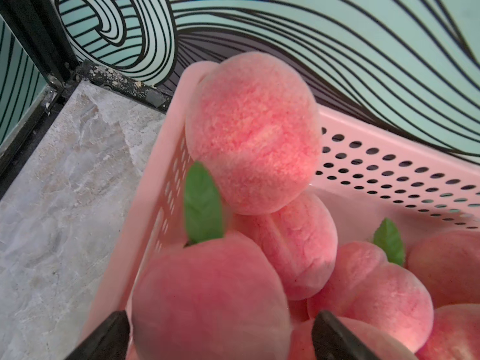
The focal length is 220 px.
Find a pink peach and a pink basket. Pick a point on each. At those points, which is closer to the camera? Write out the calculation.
Pink peach: pixel (253, 133), depth: about 9.6 cm
Pink basket: pixel (380, 176), depth: about 18.8 cm
Depths: 9.6 < 18.8
Answer: pink peach
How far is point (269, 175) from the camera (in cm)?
10.1
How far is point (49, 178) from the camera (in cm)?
18.4
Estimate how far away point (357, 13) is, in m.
0.141
